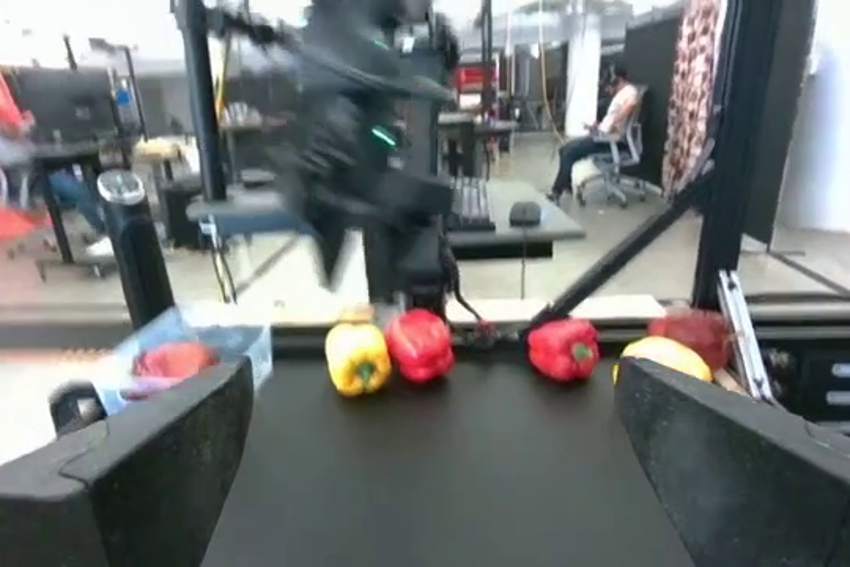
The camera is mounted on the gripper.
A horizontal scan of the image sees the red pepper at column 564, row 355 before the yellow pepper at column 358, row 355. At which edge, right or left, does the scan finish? Left
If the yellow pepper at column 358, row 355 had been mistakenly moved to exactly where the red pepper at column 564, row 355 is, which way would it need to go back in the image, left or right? Left
